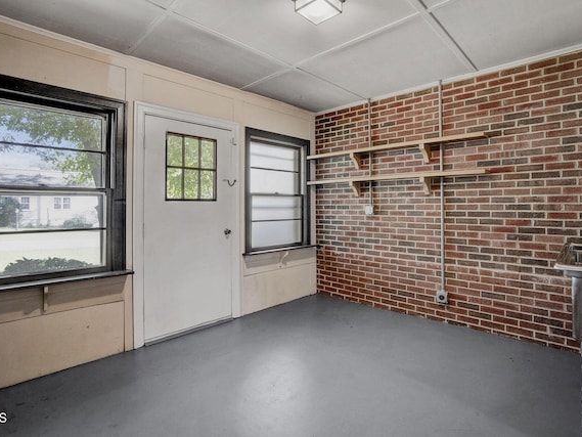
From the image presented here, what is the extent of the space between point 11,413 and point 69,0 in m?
2.74

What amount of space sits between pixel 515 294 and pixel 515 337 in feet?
1.39

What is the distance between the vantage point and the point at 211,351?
3.01 metres

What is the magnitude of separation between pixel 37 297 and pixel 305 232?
3112 millimetres

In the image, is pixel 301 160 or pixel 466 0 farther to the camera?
pixel 301 160

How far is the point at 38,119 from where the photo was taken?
8.76ft

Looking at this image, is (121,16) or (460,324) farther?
(460,324)

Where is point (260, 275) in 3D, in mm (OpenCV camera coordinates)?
(-385, 727, 4139)

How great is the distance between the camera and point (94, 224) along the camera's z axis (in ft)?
9.64

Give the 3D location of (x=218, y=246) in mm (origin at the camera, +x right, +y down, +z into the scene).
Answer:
(-811, 311, 3681)

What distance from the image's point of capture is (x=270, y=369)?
2.66 metres

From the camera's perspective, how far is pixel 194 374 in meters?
2.61

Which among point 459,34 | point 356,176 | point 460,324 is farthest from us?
point 356,176

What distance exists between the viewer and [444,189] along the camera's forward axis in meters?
3.59

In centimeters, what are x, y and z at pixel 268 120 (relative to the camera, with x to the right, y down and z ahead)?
(-29, -127, 423)

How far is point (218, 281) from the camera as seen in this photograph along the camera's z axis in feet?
12.1

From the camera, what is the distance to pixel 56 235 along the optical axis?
274 centimetres

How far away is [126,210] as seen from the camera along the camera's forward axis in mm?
3020

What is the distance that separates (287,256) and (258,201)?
866 millimetres

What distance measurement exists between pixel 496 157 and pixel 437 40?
1331mm

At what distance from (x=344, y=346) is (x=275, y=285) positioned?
1459 millimetres

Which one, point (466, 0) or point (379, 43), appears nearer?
point (466, 0)

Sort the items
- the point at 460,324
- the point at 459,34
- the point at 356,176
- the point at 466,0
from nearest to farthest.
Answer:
the point at 466,0, the point at 459,34, the point at 460,324, the point at 356,176
